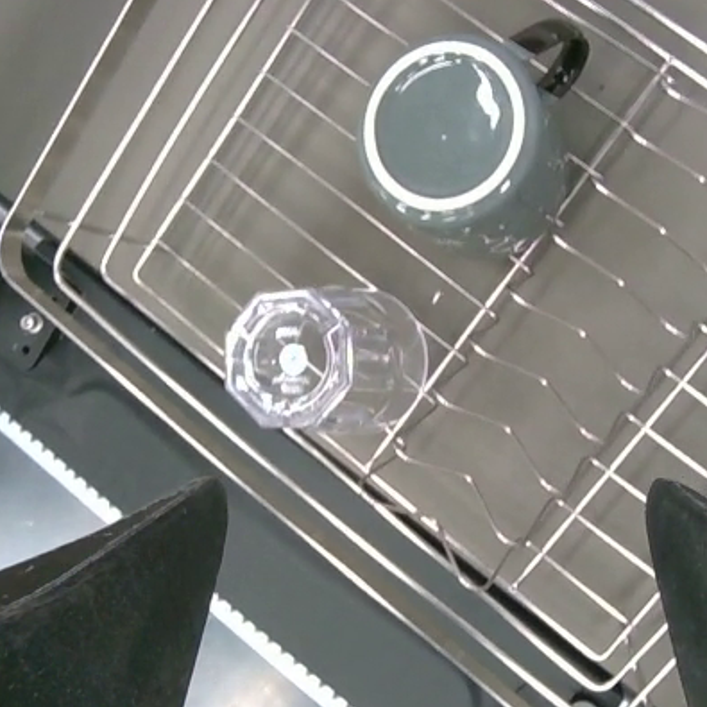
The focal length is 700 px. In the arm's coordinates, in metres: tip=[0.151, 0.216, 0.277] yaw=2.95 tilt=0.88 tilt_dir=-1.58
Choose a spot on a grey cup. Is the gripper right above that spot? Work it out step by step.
Grey cup: at (462, 151)
Going straight down, the gripper lands at: (534, 426)
Offset right in the image ≈ -0.023 m
Offset up in the image ≈ 0.122 m
Image right, in the arm's axes = (cos(yaw), sin(yaw)) = (cos(2.95), sin(2.95)) = (-0.982, 0.190)
Image up, in the arm's axes = (-sin(yaw), cos(yaw)) = (-0.190, -0.982)
Move = offset right × image right + offset up × image up = -0.023 × (-0.982, 0.190) + 0.122 × (-0.190, -0.982) = (-0.001, -0.124) m
Target = tip + move = (0.151, 0.216) + (-0.001, -0.124) = (0.150, 0.092) m
Length of the move = √((-0.001)² + (-0.124)²) = 0.124 m
Lined up (within 0.02 m)? 0.124 ≥ 0.02, so no
